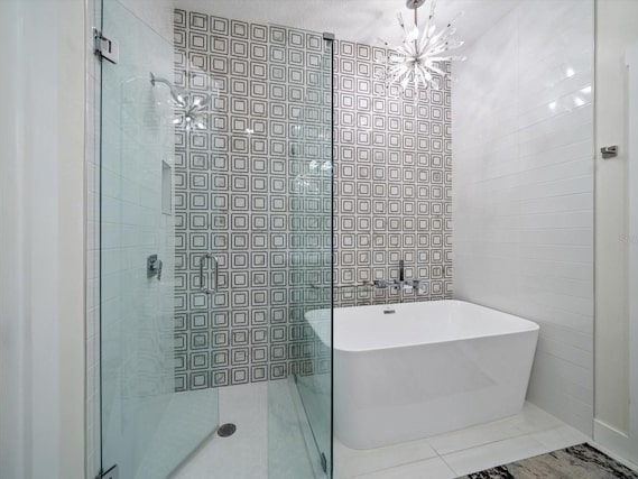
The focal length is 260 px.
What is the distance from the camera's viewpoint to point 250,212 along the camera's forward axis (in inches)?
77.2

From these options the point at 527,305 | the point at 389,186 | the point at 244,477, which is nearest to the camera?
the point at 244,477

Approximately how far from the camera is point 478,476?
1285 millimetres

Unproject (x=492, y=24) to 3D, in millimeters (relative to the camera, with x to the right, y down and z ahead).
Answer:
(1360, -1699, 2135)

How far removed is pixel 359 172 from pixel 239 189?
1.01 m

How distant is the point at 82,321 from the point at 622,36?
277 cm

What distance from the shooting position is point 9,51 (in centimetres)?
59

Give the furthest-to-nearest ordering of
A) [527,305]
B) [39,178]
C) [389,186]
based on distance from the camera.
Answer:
[389,186] > [527,305] > [39,178]

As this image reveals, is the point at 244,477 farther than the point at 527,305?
No

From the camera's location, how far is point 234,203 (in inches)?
75.9

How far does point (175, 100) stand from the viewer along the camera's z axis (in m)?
1.52

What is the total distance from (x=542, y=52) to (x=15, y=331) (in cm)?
295

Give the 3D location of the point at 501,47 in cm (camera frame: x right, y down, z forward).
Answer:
(140, -148, 209)

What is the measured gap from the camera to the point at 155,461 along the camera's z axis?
1.15 meters

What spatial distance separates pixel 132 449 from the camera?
42.9 inches

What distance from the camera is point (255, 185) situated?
6.45 feet

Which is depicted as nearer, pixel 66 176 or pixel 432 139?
pixel 66 176

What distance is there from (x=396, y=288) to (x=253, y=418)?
4.81 ft

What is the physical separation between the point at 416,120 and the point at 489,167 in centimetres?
73

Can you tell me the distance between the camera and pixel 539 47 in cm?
183

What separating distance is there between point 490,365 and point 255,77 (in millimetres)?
2519

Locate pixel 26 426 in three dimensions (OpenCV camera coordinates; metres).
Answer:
(-0.76, 0.48, 0.62)
